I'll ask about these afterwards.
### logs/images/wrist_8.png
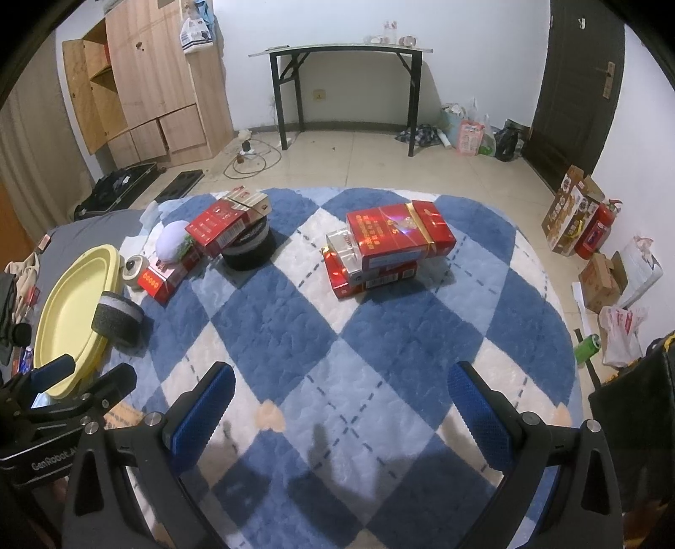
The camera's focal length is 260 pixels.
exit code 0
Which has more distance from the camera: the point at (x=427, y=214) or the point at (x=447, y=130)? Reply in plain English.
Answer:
It's the point at (x=447, y=130).
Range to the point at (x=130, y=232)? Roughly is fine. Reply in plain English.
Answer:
Depth: 435 millimeters.
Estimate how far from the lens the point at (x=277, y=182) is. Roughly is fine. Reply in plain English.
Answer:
Depth: 1351 millimeters.
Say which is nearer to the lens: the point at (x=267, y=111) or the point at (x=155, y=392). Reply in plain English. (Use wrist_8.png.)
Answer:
The point at (x=155, y=392) sits closer.
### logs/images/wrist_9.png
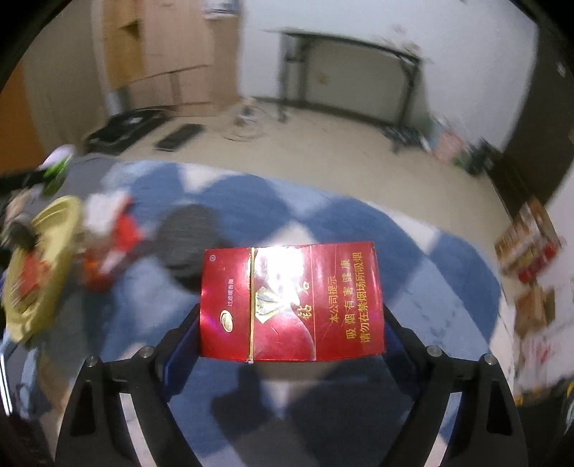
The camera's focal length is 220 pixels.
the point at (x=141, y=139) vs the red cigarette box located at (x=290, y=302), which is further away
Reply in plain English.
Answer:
The more distant is the point at (x=141, y=139).
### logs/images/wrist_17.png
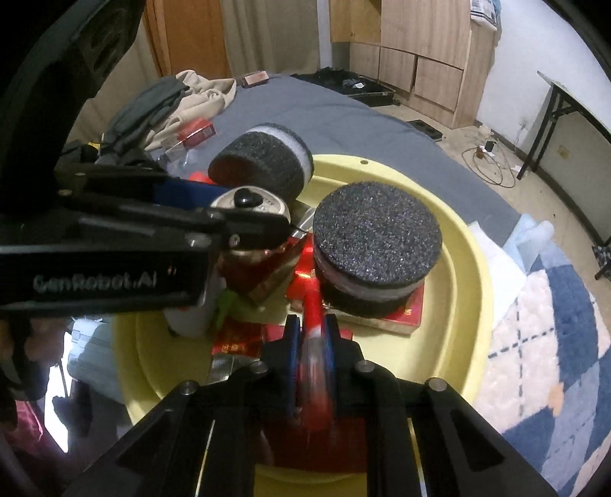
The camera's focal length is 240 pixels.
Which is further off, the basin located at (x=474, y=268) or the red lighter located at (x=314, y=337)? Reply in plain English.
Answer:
the basin
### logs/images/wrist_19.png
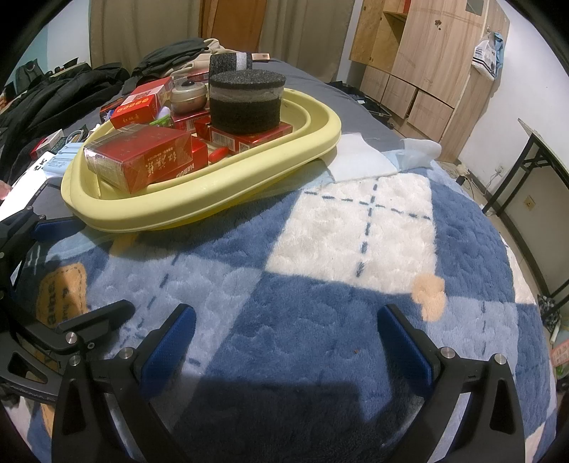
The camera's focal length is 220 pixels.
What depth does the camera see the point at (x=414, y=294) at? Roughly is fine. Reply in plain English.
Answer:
Somewhere near 117 millimeters.
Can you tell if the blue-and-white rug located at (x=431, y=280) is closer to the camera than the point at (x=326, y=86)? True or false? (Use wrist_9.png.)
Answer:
True
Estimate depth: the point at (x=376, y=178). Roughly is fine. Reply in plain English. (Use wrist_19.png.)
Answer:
160 millimeters, roughly.
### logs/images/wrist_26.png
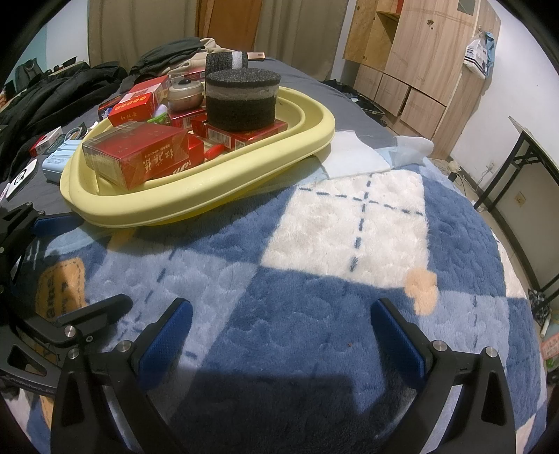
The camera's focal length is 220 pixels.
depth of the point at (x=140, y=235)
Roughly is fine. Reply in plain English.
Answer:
Looks like 129 millimeters.
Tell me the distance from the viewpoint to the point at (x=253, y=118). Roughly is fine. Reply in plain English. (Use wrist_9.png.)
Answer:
1529 millimeters or so.
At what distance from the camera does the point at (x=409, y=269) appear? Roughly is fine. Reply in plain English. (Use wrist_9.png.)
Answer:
It's roughly 209 millimeters from the lens.
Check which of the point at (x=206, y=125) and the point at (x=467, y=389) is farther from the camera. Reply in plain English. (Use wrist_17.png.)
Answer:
The point at (x=206, y=125), I'd say.
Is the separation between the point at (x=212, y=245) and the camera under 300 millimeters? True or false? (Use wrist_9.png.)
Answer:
True
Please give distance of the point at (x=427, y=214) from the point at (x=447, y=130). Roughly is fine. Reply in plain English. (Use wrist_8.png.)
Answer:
They're about 1746 millimeters apart.
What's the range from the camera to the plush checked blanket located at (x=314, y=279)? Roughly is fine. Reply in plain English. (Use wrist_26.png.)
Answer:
Depth: 124 millimeters.
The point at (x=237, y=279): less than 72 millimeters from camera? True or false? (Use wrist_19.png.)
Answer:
False
